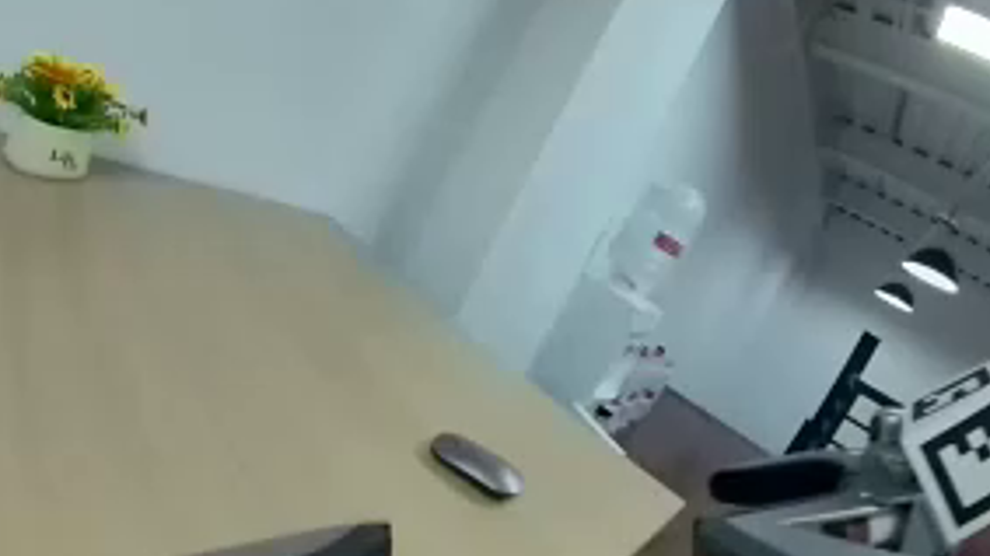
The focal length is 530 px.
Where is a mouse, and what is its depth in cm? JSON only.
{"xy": [474, 470], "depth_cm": 52.8}
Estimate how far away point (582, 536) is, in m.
0.544
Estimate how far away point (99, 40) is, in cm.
68.5
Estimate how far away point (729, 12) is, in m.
2.124
